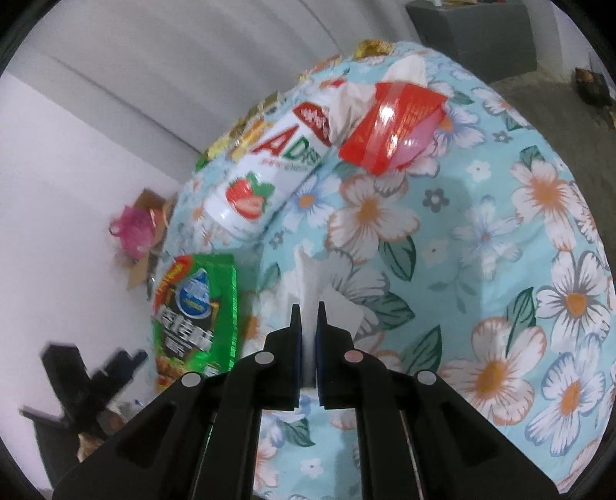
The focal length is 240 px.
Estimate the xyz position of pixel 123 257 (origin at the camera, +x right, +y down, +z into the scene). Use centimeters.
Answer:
(-105.8, 1.7, 108.9)

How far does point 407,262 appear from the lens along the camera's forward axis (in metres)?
0.140

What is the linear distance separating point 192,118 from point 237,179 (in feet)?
3.655

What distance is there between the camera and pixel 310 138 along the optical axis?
0.194 m

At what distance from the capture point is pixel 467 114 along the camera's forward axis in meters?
0.145

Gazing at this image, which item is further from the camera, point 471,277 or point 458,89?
point 458,89

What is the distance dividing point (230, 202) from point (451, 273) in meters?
0.178

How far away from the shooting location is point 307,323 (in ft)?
0.336

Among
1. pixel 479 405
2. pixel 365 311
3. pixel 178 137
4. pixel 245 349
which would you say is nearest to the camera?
pixel 479 405

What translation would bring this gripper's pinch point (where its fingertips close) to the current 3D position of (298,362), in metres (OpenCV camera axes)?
(-0.004, 0.002, -0.052)

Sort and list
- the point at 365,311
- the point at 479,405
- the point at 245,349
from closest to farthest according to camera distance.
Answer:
the point at 479,405
the point at 365,311
the point at 245,349

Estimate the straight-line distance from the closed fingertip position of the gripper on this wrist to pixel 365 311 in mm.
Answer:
40

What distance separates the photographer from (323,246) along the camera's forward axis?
0.182m

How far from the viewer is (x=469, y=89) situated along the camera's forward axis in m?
0.150

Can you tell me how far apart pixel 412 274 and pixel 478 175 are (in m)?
0.088

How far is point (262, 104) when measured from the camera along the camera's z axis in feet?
1.183

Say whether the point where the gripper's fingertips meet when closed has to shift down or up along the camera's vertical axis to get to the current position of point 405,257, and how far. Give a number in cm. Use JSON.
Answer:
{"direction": "up", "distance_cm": 3.5}

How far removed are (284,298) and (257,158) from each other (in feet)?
0.402

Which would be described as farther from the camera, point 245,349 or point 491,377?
point 245,349

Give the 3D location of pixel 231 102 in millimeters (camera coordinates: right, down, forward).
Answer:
(-353, -728, 930)

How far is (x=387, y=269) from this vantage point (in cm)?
14.6

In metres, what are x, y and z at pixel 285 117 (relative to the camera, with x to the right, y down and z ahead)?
(-0.018, -0.127, 0.195)

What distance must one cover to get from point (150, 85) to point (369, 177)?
3.999ft

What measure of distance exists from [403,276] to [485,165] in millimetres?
105

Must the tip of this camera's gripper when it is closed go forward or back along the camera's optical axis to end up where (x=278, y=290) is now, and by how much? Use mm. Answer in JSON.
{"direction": "forward", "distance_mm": 60}

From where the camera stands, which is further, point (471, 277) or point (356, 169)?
point (356, 169)

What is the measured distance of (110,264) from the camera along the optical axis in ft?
3.419
